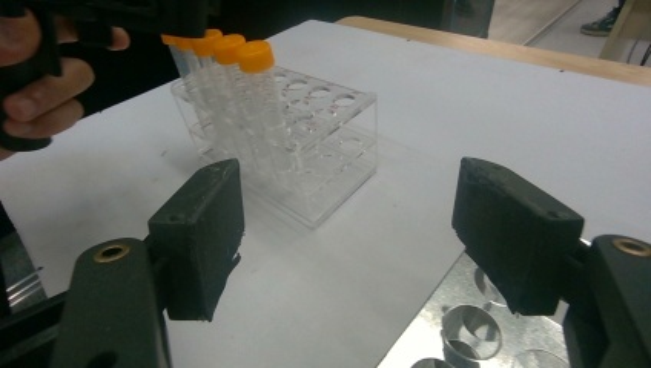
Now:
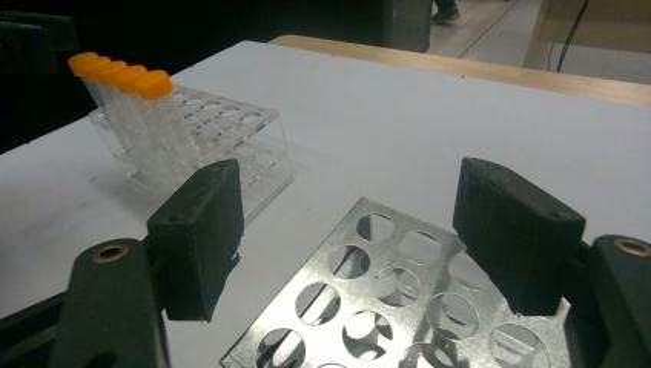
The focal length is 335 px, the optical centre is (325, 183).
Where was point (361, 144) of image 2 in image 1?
[449, 139]
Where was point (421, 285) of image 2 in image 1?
hidden
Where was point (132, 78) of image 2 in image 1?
[231, 48]
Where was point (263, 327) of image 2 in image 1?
[405, 353]
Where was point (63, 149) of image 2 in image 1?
[134, 120]
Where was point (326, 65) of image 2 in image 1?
[401, 49]
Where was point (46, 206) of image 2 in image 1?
[120, 176]
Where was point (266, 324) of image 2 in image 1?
[409, 349]
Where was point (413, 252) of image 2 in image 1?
hidden
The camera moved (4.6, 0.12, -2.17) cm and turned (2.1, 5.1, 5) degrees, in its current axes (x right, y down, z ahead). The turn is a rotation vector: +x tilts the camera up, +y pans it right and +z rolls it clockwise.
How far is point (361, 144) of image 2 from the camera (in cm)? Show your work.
Same point in image 1: (449, 139)
Lens distortion: small
With the camera's turn undone = (449, 139) rotated by (-2.1, -5.1, -5) degrees = (412, 143)
Parallax in x = 412 - 361 = 51 px
Pixels from centre = 412 - 325 = 87 px
Depth = (focal length * move right - pixels from centre * move ahead) / parallax = (335 * 4.6 - 87 * (-2.17)) / 51 = (1541 - (-188.79)) / 51 = 1729.79 / 51 = 33.9 cm
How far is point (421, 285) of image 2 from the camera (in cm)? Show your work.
Same point in image 1: hidden, so can't triangulate
Depth ≈ 13.6 cm
